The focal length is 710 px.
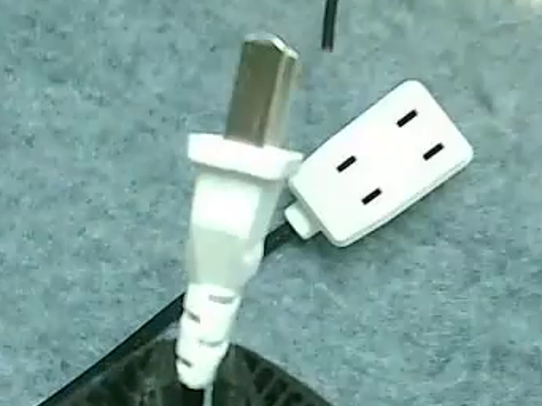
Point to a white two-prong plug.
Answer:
(234, 188)

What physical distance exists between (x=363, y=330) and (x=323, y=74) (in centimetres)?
8.3

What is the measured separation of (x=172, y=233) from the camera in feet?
0.773

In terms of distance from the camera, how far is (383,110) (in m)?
0.208

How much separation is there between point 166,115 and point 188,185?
24mm

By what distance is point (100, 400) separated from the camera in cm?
10.3

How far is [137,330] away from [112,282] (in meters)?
0.018

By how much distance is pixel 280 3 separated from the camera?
0.752 ft

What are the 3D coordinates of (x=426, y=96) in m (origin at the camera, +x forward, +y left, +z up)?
(0.206, -0.044, 0.030)

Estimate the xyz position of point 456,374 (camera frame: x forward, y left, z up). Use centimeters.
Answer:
(23.2, -6.0, -5.5)

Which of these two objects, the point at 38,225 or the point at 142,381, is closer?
the point at 142,381

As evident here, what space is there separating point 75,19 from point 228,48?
2.02 inches

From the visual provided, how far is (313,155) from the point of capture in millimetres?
212

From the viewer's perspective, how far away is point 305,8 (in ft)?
0.750

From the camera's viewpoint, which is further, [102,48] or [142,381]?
[102,48]

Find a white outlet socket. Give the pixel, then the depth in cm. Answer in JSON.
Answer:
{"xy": [377, 185], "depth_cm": 20.9}

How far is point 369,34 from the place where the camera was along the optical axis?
228mm

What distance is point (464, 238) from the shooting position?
229 millimetres
